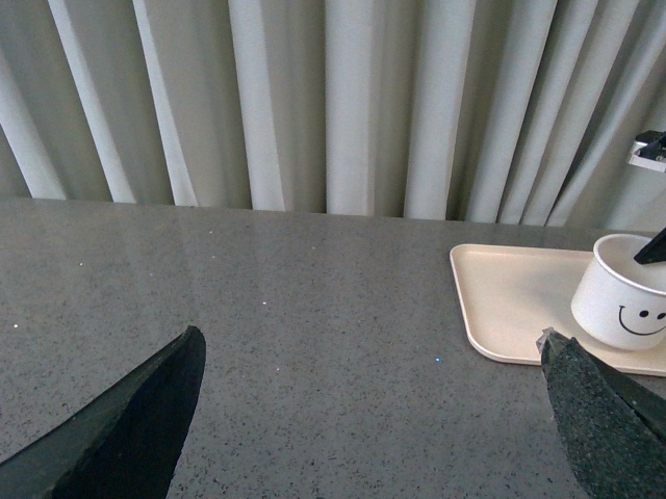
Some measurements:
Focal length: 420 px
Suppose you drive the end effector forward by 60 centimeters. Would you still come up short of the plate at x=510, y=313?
no
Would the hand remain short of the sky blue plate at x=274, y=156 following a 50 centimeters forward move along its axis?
not in this picture
